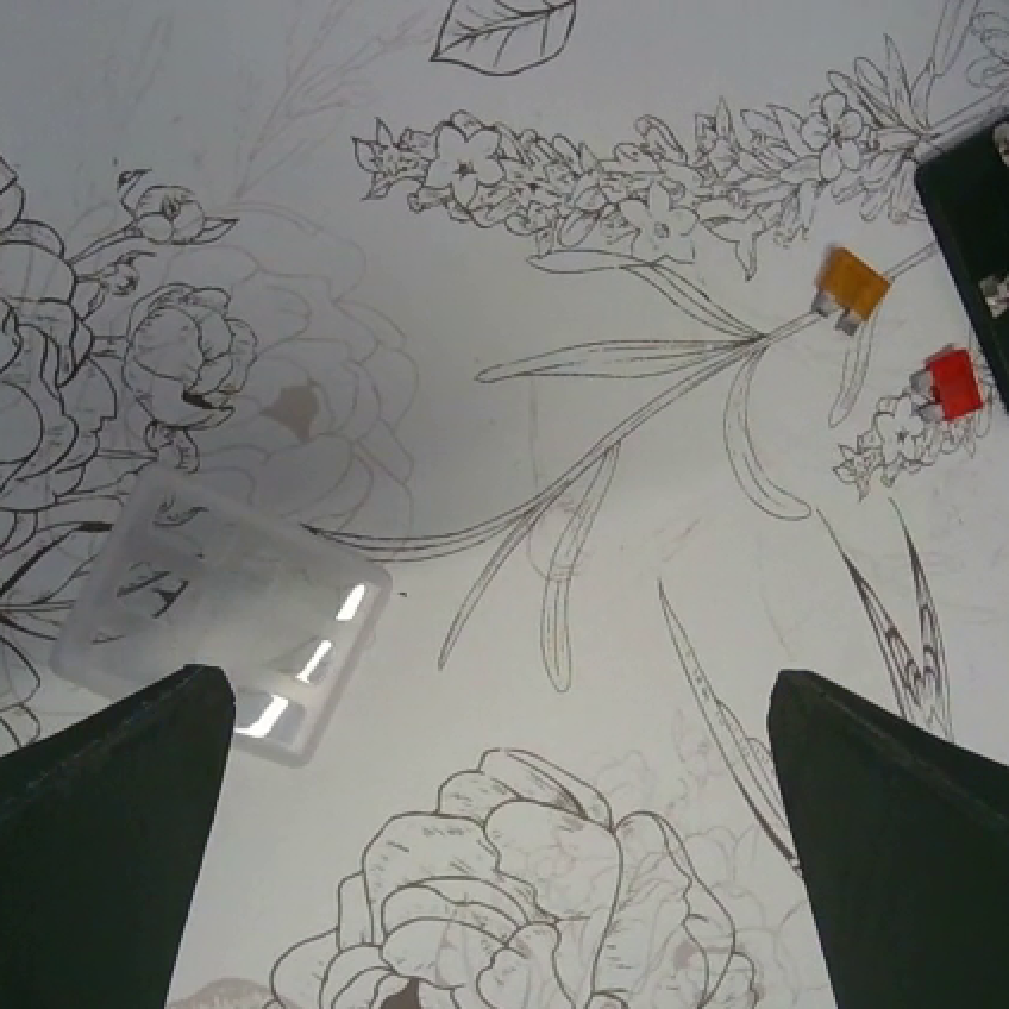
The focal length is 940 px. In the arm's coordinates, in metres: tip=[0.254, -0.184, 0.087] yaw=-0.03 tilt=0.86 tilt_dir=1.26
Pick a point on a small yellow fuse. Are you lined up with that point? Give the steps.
Small yellow fuse: pixel (853, 286)
Spot straight below the gripper: (375, 627)
Gap right in the picture ≈ 0.135 m
Gap up in the picture ≈ 0.092 m
Picture right, in the arm's axes = (cos(yaw), sin(yaw)) = (cos(-0.03), sin(-0.03)) = (1.000, -0.030)
Picture up, in the arm's axes = (-sin(yaw), cos(yaw)) = (0.030, 1.000)
Move = gap right * picture right + gap up * picture up = 0.135 * (1.000, -0.030) + 0.092 * (0.030, 1.000) = (0.138, 0.088) m
Target = tip + move = (0.254, -0.184) + (0.138, 0.088) = (0.392, -0.096) m
Length of the move = sqrt(0.138^2 + 0.088^2) = 0.164 m
Lined up (within 0.02 m)? 0.164 >= 0.02, so no
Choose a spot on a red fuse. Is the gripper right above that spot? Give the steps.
Red fuse: pixel (948, 391)
Spot straight below the gripper: (375, 627)
Gap right in the picture ≈ 0.170 m
Gap up in the picture ≈ 0.064 m
Picture right, in the arm's axes = (cos(yaw), sin(yaw)) = (cos(-0.03), sin(-0.03)) = (1.000, -0.030)
Picture up, in the arm's axes = (-sin(yaw), cos(yaw)) = (0.030, 1.000)
Move = gap right * picture right + gap up * picture up = 0.170 * (1.000, -0.030) + 0.064 * (0.030, 1.000) = (0.172, 0.059) m
Target = tip + move = (0.254, -0.184) + (0.172, 0.059) = (0.426, -0.125) m
Length of the move = sqrt(0.172^2 + 0.059^2) = 0.182 m
Lined up (within 0.02 m)? 0.182 >= 0.02, so no
